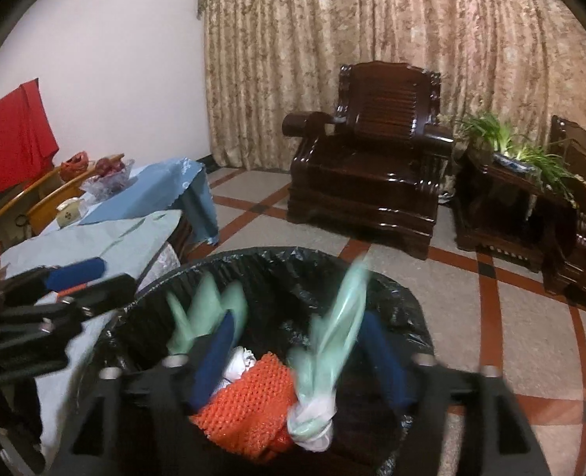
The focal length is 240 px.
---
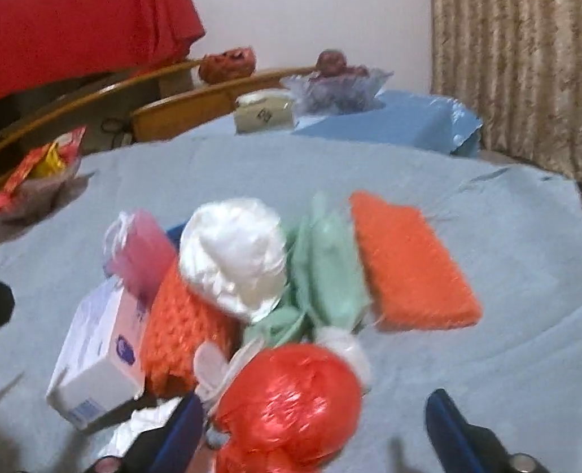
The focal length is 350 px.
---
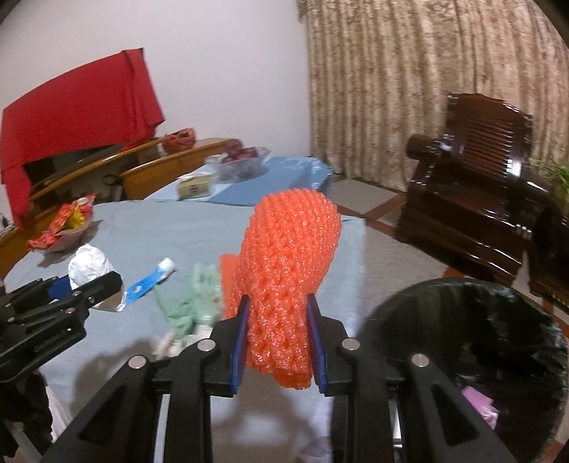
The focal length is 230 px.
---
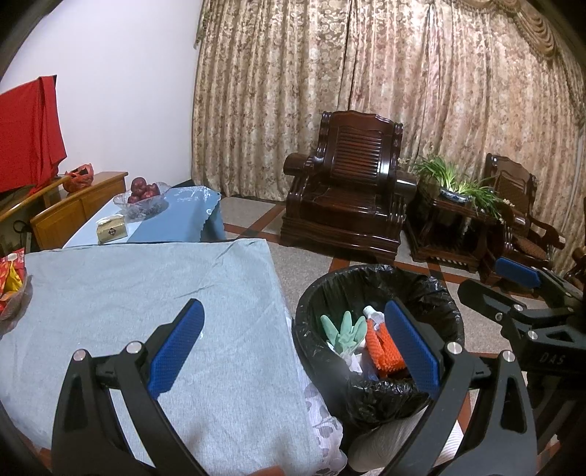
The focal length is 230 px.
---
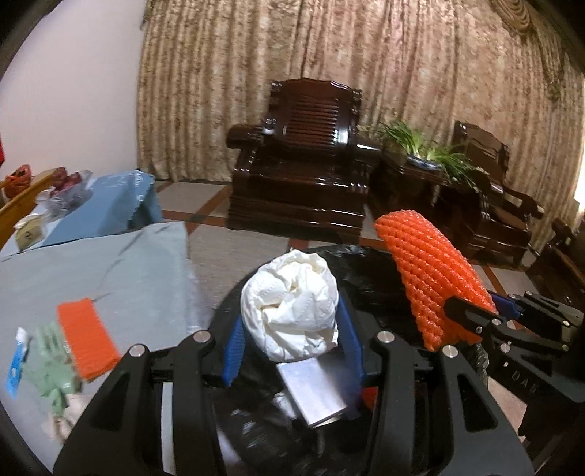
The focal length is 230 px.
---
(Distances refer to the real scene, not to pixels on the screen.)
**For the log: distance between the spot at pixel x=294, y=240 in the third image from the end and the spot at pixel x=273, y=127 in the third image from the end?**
90.3 inches

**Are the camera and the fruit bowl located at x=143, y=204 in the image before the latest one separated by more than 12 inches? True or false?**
True

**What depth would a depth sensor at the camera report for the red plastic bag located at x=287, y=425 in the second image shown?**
4.0 inches

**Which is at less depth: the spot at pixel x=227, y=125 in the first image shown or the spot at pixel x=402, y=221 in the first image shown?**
The spot at pixel x=402, y=221 in the first image shown

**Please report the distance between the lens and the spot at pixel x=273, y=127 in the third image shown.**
85.8 inches

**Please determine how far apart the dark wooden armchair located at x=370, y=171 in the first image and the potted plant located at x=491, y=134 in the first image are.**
30.9 inches

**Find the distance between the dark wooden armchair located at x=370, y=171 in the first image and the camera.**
42.8 inches

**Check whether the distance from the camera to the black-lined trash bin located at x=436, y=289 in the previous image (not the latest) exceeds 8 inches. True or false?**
True

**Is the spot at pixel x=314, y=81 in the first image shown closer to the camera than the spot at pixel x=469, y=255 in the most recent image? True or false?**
False

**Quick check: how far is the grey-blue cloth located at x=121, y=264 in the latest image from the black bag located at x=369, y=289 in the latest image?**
16.8 inches

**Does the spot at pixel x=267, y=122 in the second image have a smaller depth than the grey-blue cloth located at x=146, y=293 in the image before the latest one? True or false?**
False

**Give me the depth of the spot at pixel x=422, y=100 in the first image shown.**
46.7 inches

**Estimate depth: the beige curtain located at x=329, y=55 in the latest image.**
52.4 inches

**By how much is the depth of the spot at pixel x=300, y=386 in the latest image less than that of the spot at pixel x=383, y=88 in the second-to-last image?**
51.0 inches

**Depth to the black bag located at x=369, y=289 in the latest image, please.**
13.8 inches

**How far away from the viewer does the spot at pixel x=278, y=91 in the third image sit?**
80.8 inches

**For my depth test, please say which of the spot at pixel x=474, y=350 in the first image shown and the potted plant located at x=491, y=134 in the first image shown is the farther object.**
The potted plant located at x=491, y=134 in the first image shown

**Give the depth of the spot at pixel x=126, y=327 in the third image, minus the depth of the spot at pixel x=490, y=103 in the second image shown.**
-63.1 inches

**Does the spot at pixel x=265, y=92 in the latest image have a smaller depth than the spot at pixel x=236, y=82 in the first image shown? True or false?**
True

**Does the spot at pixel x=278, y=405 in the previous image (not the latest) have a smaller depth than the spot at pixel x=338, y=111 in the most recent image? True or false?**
True

